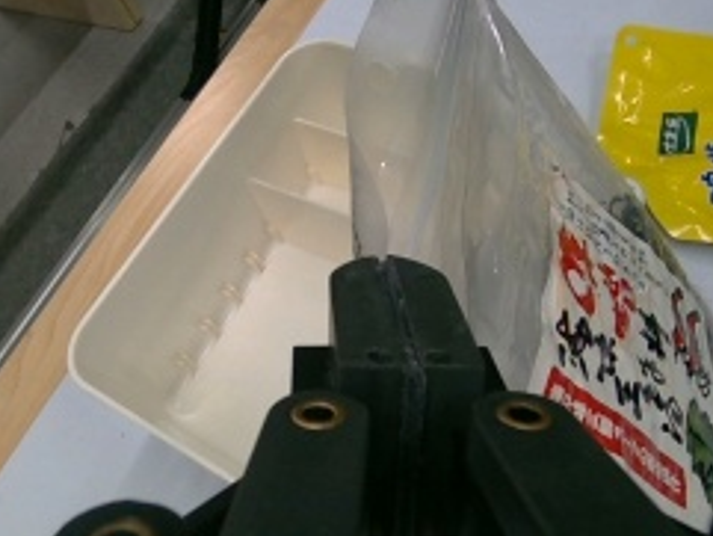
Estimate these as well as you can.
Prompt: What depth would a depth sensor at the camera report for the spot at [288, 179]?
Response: 40.4 cm.

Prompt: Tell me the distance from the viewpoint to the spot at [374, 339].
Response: 8.7 cm.

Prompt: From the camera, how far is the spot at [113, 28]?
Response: 161.2 cm.

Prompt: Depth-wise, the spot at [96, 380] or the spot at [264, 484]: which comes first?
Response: The spot at [264, 484].

